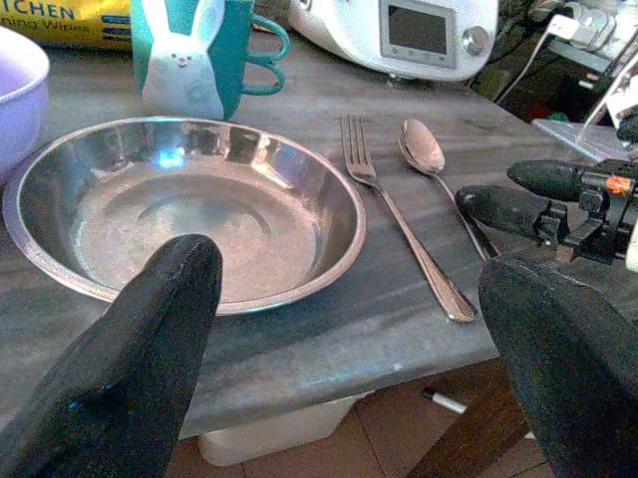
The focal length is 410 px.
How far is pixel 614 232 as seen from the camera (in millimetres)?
223

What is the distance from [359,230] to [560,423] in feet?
0.46

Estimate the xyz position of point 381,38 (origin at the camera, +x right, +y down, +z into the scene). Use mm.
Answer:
(74, -256, 517)

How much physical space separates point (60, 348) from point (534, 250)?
11.27 inches

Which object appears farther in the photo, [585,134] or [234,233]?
[585,134]

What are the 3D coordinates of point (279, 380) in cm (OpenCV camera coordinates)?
(-1.8, 5.9, 16.1)

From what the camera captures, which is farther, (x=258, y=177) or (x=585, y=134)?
(x=585, y=134)

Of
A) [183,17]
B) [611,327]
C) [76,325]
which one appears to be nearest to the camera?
[611,327]

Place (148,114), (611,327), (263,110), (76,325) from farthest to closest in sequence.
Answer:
(263,110) → (148,114) → (76,325) → (611,327)

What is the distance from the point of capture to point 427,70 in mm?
546

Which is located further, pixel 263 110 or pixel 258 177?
pixel 263 110

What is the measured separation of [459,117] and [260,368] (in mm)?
444

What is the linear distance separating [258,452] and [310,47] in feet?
2.43

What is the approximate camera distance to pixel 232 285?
19.0 cm

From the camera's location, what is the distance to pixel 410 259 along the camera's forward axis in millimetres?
243

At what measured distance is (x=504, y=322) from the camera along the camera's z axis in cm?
9.0

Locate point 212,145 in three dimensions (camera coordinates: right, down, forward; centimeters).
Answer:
(-7.2, -5.8, 25.8)

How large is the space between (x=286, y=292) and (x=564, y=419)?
105 millimetres

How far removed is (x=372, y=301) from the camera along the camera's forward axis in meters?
0.21

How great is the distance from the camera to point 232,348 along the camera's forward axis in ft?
0.55

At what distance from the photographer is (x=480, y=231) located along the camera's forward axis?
28.7 cm

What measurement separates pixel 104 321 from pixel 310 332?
0.414 feet

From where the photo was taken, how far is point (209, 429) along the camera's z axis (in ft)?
0.48
